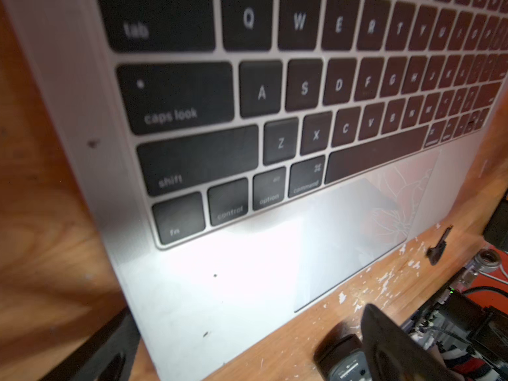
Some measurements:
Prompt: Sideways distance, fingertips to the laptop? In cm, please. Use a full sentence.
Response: Seen from the wrist camera, the laptop is offset from the fingertips by 0.9 cm to the right.

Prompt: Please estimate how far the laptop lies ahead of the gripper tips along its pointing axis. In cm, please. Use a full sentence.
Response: The forward distance from the fingertips along the approach axis to the laptop is 2.2 cm.

